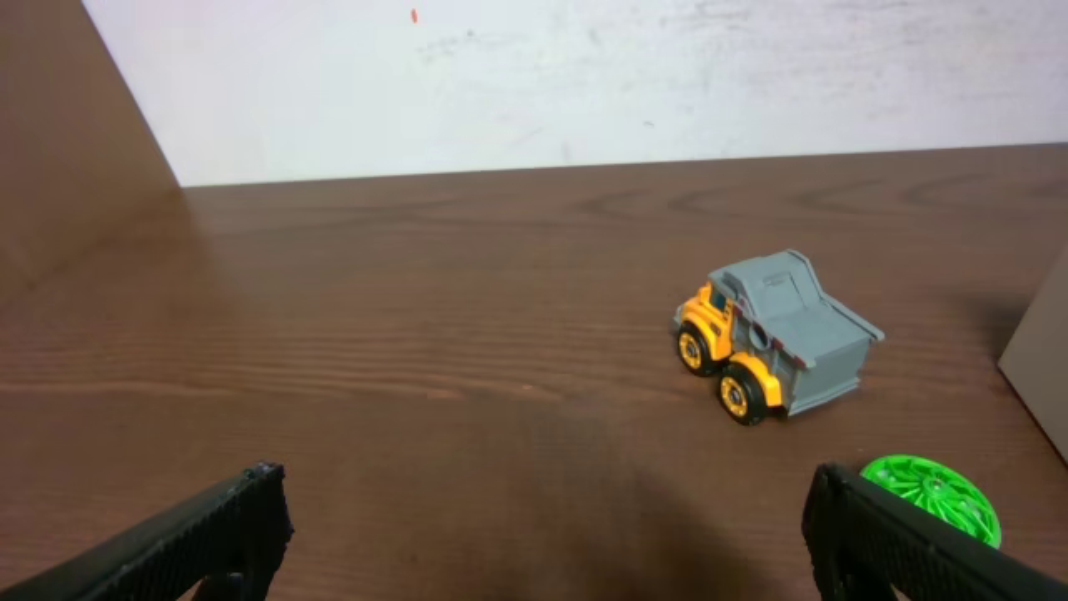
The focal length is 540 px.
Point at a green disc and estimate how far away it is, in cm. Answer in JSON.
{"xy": [921, 481], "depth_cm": 23.3}
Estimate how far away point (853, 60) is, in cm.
50.9
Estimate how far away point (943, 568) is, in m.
0.063
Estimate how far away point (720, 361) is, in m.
0.310
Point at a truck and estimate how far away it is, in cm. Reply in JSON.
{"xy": [770, 336], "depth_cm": 26.7}
